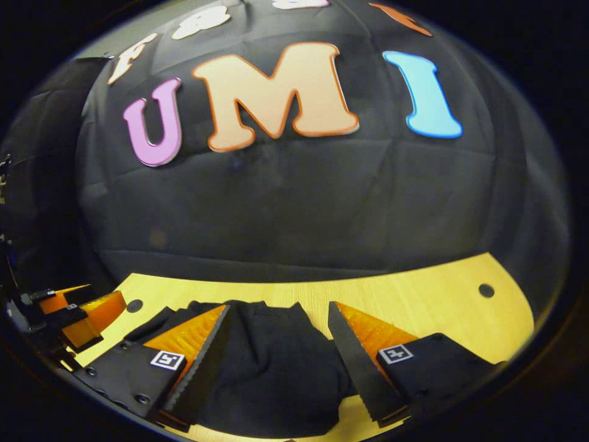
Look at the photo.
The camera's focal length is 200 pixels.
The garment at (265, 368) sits 19 centimetres from the camera.
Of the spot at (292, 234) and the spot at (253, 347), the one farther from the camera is the spot at (292, 234).
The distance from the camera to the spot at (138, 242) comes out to 55 centimetres.
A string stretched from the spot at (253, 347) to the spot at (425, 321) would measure 29 centimetres.
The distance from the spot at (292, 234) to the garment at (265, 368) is 35 centimetres.
